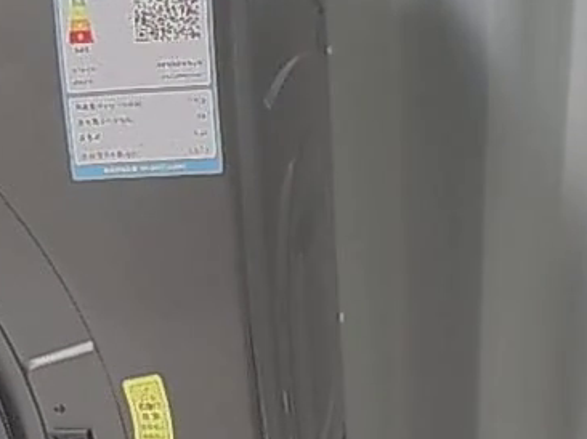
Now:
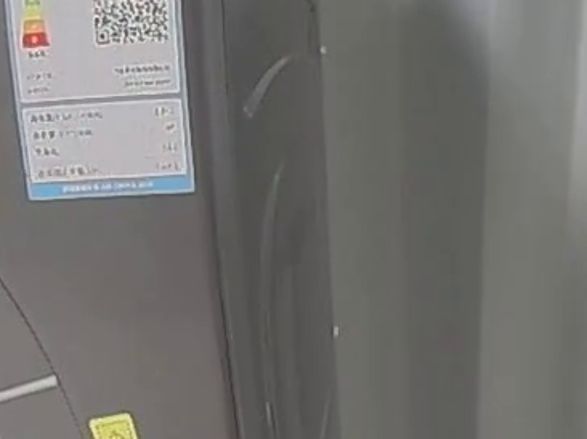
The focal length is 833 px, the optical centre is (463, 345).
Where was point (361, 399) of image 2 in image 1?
[364, 386]
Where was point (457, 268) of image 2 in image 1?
[456, 259]
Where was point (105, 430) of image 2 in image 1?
[137, 390]
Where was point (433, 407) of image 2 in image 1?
[433, 394]
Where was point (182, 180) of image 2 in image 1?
[211, 163]
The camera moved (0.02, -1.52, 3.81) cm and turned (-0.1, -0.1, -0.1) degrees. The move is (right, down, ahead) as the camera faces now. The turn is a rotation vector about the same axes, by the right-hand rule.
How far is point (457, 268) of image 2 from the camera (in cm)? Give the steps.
Match in image 1: (456, 259)
Lens distortion: small
Corrected for the turn = (456, 259) rotated by (0.1, 0.1, 0.1) degrees = (458, 258)
Disparity in y = 258 − 268 = -10 px
Pixels from centre = 258 − 345 = -87 px
Depth = (focal length × move down − pixels from centre × move ahead) ÷ disparity = (833 × (-1.52) − (-87) × 3.81) ÷ (-10) = (-1266.16 − (-331.47)) ÷ (-10) = -934.69 ÷ (-10) = 93.5 cm
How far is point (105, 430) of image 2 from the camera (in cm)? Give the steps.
Match in image 1: (137, 390)
Lens distortion: too large to triangulate
Estimated depth ≈ 34.1 cm
